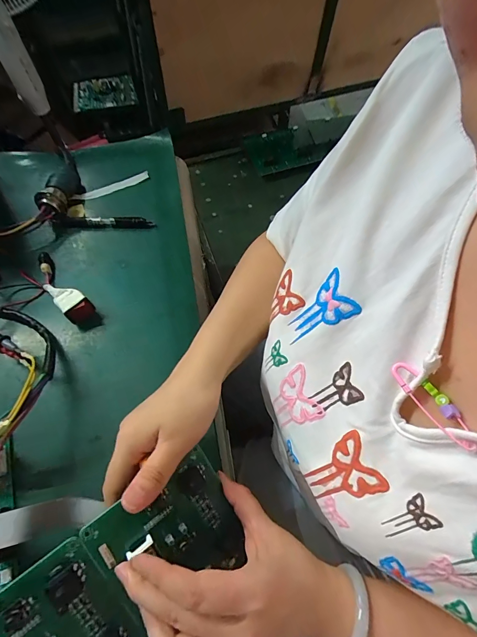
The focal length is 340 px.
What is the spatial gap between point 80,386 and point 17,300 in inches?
5.84

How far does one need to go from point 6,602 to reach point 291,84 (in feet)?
3.457

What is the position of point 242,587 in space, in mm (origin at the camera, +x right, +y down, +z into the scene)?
(2, 170, 214)

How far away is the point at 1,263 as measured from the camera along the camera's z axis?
46.1 cm

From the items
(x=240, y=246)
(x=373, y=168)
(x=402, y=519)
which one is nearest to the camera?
(x=402, y=519)

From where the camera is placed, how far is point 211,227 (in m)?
0.864

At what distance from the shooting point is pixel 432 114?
0.682ft

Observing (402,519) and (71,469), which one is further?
(71,469)

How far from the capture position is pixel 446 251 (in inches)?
7.45

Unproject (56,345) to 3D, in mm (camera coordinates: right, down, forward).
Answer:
(-217, 32, 403)

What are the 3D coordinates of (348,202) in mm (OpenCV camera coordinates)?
(81, -85, 250)

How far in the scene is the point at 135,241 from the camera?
477 mm

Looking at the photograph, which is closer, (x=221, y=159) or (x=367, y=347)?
(x=367, y=347)

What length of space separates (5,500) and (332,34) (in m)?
1.047

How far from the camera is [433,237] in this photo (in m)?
0.198

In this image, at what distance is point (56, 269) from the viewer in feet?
1.466

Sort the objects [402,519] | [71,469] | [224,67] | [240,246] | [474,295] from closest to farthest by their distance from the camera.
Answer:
[474,295], [402,519], [71,469], [224,67], [240,246]

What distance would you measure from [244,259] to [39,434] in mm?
294

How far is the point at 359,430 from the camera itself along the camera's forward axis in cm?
23.1

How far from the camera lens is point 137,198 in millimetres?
541

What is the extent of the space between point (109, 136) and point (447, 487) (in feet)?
4.382

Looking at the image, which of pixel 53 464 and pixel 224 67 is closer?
pixel 53 464

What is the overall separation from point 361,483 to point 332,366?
0.081 m
